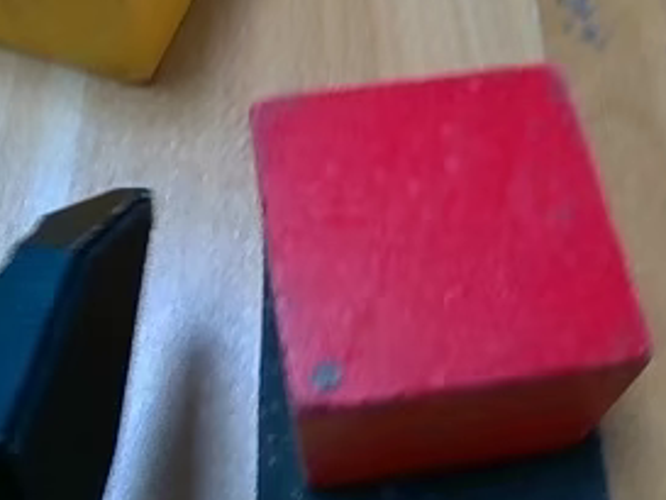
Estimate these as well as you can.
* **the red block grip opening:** 4.2 cm.
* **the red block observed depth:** 11.6 cm.
